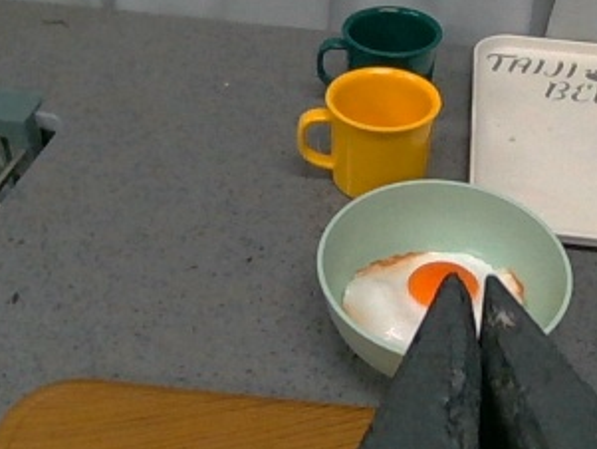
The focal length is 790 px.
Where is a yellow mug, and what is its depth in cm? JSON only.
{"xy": [381, 110], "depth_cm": 56.2}
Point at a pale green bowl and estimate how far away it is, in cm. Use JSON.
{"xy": [409, 215], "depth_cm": 47.4}
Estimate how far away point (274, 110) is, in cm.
63.9
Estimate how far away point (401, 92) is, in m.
0.56
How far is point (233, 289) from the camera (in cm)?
47.4
